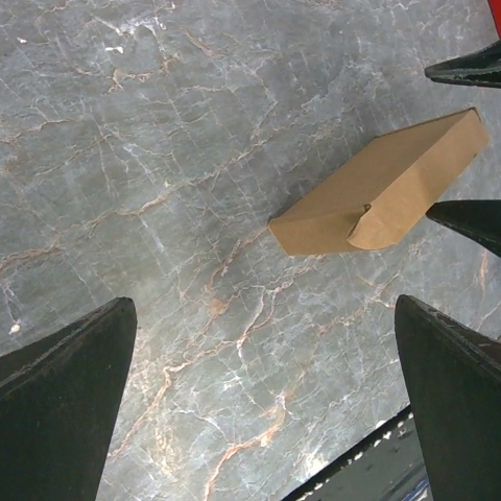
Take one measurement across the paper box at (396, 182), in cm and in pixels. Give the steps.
True span ≈ 14.3 cm
Opposite edges: (305, 254), (479, 118)
Span in pixels = sqrt((479 - 305)^2 + (254 - 118)^2) = 221 px
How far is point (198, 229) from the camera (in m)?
0.263
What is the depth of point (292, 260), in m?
0.303
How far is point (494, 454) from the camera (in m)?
0.084
